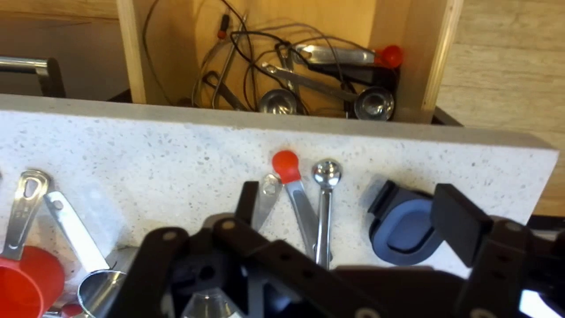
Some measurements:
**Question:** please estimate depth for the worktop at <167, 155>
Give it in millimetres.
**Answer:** About 241mm.

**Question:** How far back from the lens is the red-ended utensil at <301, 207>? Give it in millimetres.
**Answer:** About 250mm.

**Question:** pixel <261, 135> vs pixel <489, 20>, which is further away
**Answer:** Pixel <489, 20>.

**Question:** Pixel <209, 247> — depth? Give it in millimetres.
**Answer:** About 111mm.

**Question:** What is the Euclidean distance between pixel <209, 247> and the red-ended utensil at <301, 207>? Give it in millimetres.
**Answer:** About 145mm.

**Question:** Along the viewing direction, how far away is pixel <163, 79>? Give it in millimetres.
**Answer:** About 318mm.

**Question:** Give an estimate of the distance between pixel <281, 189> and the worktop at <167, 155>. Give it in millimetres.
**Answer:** About 89mm.

